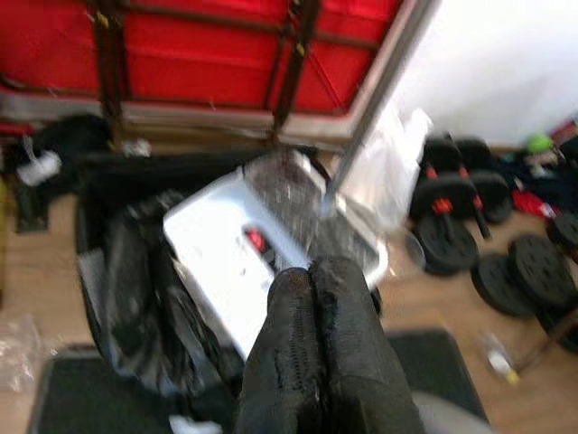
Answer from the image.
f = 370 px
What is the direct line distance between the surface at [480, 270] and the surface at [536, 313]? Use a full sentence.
The direct distance between the surface at [480, 270] and the surface at [536, 313] works out to 212 millimetres.
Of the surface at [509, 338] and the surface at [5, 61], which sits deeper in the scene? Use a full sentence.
Given the surface at [509, 338] and the surface at [5, 61], the farther one from the lens is the surface at [509, 338].
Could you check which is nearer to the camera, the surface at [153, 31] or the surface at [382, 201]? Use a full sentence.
Out of the surface at [153, 31] and the surface at [382, 201], closest to the camera is the surface at [153, 31].
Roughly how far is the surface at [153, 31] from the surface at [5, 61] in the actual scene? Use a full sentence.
The straight-line distance between the surface at [153, 31] and the surface at [5, 61] is 298 millimetres.
